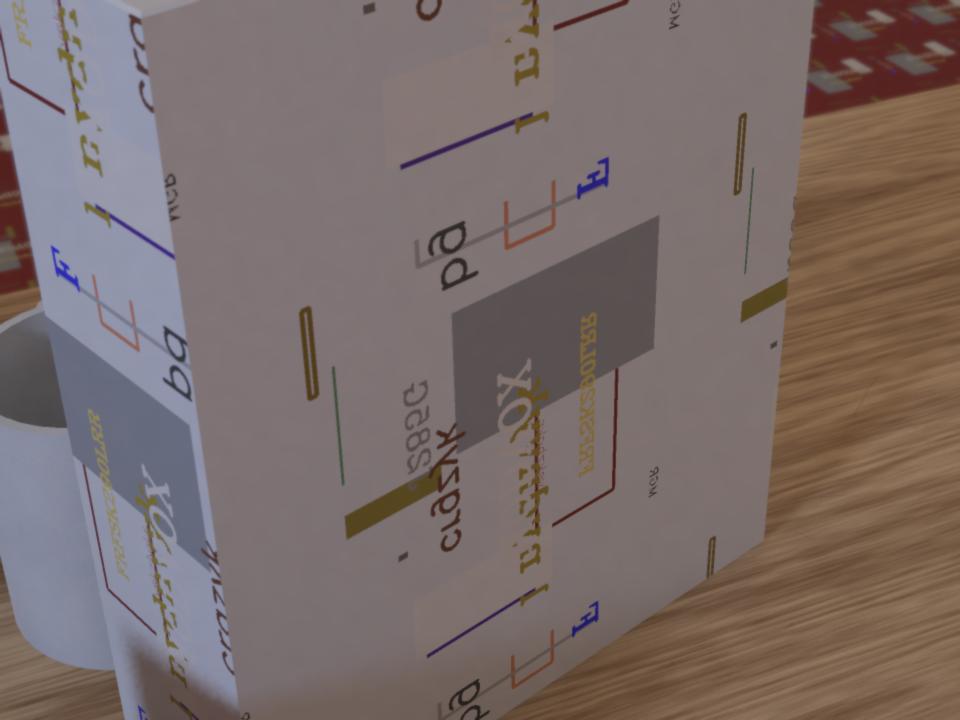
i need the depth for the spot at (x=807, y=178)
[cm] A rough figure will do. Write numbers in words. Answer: sixty-seven centimetres
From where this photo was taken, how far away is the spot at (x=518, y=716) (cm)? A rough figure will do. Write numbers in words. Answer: forty-one centimetres
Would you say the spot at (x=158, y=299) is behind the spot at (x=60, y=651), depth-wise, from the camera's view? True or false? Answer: false
